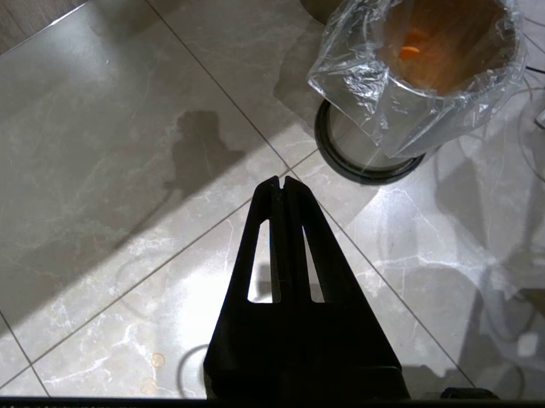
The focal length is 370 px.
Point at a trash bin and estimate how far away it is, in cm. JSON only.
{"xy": [417, 69], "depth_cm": 65.6}
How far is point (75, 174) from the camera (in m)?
0.749
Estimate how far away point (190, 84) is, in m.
0.802
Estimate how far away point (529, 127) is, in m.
0.762
